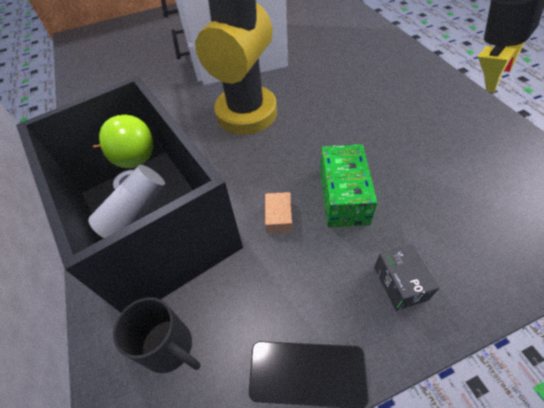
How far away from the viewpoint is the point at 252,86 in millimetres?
663

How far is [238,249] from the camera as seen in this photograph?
0.551 m

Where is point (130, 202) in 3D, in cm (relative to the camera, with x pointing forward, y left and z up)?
(50.3, 21.1, 0.2)

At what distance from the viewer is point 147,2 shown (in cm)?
109.6

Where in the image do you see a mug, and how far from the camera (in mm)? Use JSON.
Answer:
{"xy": [150, 331], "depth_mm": 481}

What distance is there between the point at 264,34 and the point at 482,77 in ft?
6.906

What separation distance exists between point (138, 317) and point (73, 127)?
0.336 m

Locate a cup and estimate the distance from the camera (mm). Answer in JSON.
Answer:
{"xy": [127, 201], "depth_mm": 502}

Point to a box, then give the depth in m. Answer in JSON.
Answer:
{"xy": [347, 186], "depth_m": 0.536}

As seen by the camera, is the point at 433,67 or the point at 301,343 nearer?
the point at 301,343

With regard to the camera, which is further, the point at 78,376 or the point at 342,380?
the point at 78,376

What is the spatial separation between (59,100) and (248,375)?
2.615 ft

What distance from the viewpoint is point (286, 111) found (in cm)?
75.6

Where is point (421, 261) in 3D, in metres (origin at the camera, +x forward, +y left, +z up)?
(0.472, -0.209, -0.080)

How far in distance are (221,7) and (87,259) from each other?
0.428 metres

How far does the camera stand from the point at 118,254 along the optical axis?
15.55 inches

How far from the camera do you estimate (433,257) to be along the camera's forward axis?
0.524 metres

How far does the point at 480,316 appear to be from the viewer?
18.43 inches

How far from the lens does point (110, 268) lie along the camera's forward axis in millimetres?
403

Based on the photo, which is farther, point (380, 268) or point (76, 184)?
point (76, 184)
